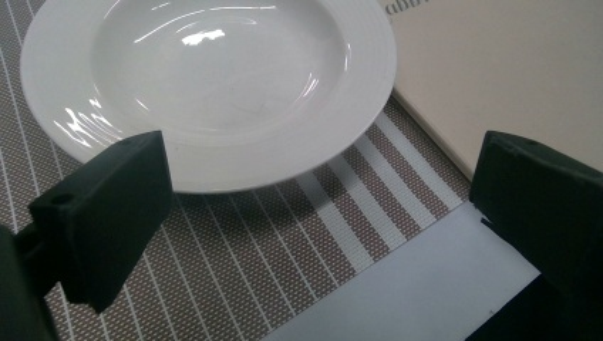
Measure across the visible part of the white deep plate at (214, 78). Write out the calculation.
True size ≈ 18.7 cm
Edges: (26, 96), (387, 96)
Size in pixels = 387 − 26 = 361 px
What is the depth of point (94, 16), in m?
0.192
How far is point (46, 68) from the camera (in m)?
0.166
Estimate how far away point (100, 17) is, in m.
0.193
